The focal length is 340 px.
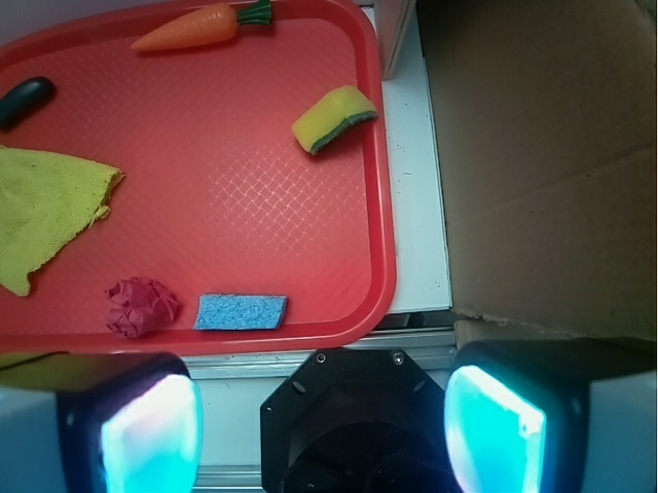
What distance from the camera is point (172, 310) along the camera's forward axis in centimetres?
27.5

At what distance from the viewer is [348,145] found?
0.291 m

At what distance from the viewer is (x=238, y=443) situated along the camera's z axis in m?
0.280

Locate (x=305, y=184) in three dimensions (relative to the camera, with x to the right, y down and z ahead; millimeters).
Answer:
(-6, -57, 290)

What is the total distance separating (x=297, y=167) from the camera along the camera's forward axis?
0.291 meters

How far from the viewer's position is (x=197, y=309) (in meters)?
0.281

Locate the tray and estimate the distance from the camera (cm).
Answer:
[257, 205], 28.8 cm

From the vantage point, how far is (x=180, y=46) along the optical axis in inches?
11.53

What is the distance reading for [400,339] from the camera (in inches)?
11.14

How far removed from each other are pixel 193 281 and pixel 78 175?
14.0cm

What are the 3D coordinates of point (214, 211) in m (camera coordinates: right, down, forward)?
(-0.083, -0.034, 0.287)

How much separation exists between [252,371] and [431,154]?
0.237m

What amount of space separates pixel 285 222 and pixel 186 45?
0.183m

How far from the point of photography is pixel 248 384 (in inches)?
11.02

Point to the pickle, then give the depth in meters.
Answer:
(24, 100), 0.287 meters

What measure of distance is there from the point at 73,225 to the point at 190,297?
4.82 inches
